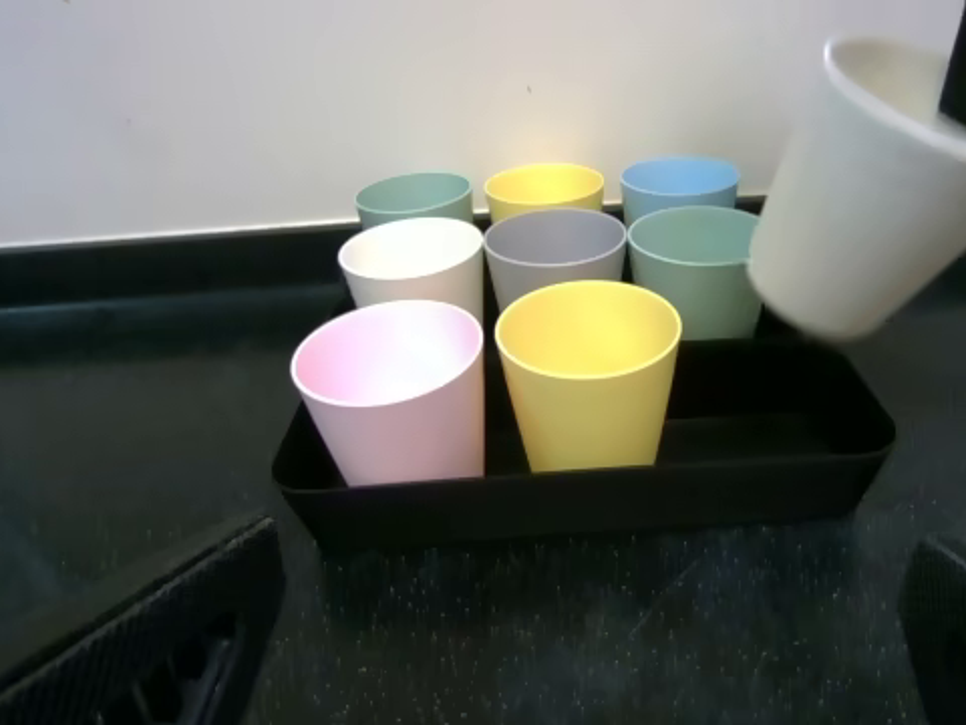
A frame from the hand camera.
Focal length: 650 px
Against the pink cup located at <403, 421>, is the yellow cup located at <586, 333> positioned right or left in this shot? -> right
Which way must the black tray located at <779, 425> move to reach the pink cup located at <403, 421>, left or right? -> left
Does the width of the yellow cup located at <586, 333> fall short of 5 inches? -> yes
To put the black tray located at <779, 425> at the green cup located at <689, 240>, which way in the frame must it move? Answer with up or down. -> up
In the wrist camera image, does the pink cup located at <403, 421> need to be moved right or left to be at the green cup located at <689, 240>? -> right
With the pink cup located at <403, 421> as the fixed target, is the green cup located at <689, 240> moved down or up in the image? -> down
